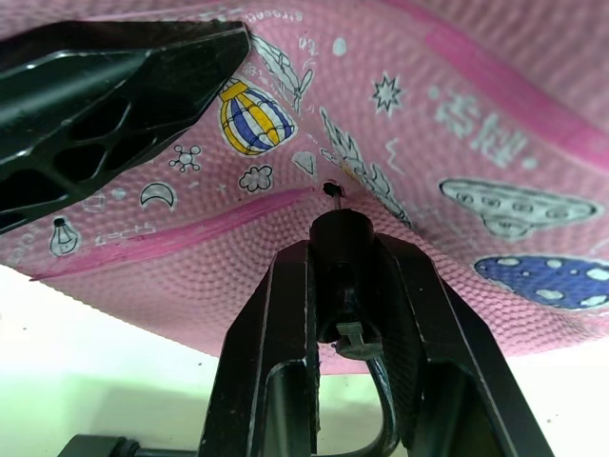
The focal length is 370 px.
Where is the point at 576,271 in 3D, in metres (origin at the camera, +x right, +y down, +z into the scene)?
(0.046, 0.008, 0.063)

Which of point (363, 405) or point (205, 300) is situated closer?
point (205, 300)

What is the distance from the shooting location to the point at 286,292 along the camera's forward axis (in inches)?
2.83

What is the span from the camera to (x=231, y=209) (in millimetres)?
105

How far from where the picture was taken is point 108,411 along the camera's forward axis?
19.9cm

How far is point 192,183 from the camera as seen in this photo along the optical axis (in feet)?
0.318

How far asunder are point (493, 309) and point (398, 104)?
0.258 feet

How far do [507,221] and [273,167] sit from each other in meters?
0.062

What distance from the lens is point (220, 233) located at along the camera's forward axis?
10.5cm

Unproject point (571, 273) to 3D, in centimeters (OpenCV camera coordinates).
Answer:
(4.6, 0.8, 6.3)

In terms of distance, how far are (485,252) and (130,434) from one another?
0.682 ft

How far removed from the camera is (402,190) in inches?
2.98

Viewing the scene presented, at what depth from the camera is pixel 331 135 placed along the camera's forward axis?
8.2 cm

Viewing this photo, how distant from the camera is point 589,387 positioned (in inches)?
6.47

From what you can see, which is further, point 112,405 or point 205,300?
point 112,405
